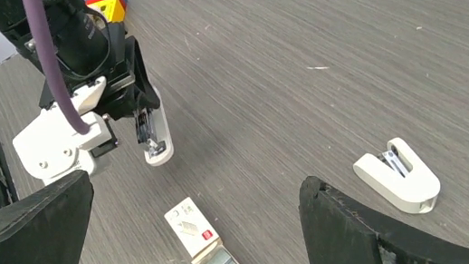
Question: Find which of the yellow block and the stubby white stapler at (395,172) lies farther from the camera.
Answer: The yellow block is deeper.

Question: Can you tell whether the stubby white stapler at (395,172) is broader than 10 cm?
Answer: no

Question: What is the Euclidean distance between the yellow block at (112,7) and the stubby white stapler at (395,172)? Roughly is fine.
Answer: Close to 48 cm.

